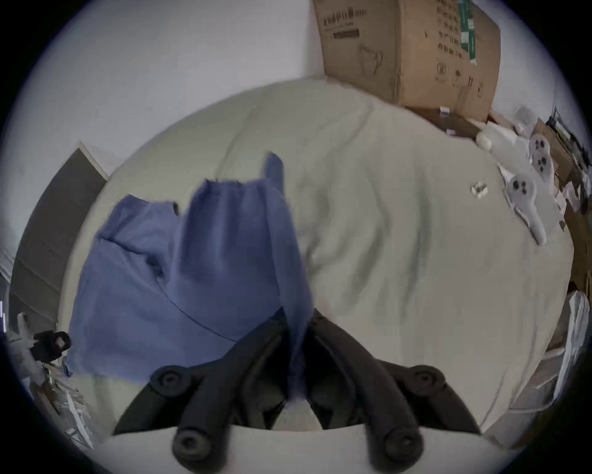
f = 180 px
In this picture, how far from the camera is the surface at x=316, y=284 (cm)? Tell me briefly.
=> Looks like 13.8cm.
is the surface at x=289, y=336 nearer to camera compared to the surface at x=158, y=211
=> Yes
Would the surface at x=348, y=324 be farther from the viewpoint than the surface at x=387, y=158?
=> No
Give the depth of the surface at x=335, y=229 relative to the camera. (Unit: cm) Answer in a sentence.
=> The surface at x=335, y=229 sits about 16.1cm away.
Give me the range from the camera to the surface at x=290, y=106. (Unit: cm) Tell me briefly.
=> 34.9cm or so.
